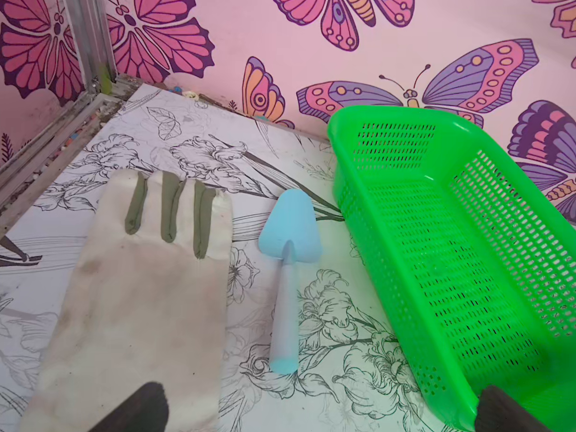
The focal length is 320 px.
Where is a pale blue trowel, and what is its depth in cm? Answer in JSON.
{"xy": [288, 239], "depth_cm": 36.5}
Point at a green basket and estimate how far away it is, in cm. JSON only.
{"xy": [508, 309], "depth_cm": 40.7}
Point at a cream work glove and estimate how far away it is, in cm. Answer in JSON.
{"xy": [141, 321], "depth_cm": 27.2}
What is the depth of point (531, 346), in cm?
38.3
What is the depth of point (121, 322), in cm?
26.6
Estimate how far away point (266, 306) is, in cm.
32.1
